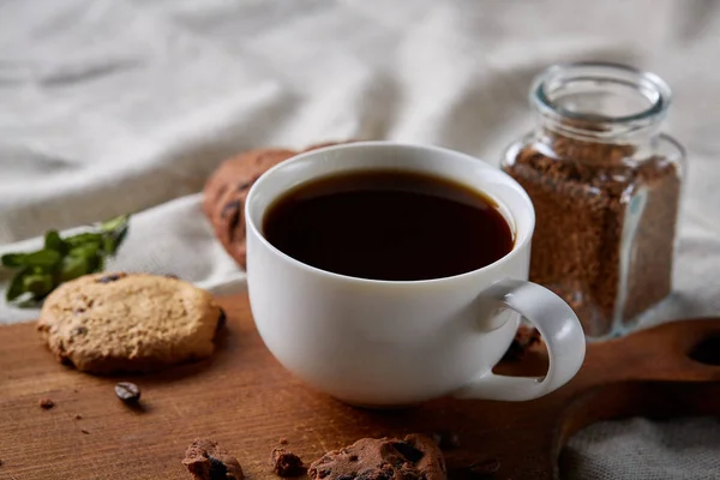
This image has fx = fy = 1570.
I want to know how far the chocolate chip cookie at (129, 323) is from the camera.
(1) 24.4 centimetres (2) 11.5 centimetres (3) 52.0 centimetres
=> 3
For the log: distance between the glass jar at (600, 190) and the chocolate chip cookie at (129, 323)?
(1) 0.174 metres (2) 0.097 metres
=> 1
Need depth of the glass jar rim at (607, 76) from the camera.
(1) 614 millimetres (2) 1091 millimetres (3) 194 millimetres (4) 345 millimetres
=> 1
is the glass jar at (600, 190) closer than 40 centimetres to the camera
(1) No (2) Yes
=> 1
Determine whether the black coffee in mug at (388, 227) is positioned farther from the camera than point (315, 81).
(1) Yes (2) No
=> 2
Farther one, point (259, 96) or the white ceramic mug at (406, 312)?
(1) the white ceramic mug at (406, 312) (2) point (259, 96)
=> 2
